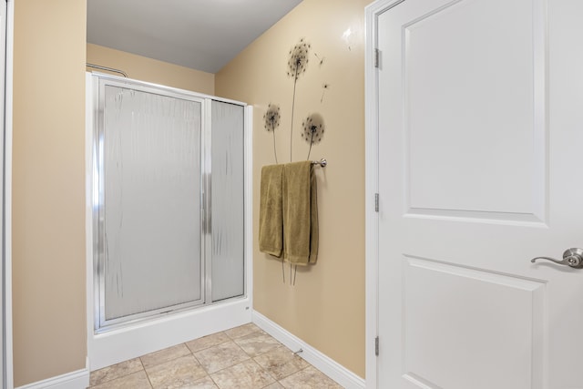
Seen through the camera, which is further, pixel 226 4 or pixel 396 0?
pixel 226 4

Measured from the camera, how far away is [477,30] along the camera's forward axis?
3.82ft

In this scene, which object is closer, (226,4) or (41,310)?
(41,310)

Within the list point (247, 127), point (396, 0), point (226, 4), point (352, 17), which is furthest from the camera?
point (247, 127)

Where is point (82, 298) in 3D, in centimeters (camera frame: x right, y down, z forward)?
(-122, 60, 174)

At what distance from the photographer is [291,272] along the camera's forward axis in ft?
7.18

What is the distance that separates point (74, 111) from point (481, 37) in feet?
6.72

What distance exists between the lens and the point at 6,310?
4.53 feet

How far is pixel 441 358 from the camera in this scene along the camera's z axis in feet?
4.22

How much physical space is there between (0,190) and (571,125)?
7.55 ft

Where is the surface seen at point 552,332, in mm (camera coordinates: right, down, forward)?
(875, 464, 1001)

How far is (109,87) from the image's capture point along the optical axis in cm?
204

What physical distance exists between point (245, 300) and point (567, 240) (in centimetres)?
221

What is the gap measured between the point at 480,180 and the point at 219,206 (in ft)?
6.24

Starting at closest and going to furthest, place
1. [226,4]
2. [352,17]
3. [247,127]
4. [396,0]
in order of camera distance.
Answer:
1. [396,0]
2. [352,17]
3. [226,4]
4. [247,127]

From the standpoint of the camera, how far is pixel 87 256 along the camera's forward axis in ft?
6.29

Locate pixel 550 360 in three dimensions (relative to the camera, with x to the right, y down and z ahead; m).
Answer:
(0.87, 0.56, 1.00)

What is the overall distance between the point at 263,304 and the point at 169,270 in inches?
31.5

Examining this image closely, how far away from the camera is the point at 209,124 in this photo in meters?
2.45

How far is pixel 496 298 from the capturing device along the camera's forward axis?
3.71ft

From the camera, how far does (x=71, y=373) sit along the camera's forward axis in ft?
5.56

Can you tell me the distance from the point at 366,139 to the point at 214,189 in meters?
1.39

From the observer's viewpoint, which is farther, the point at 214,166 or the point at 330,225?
the point at 214,166
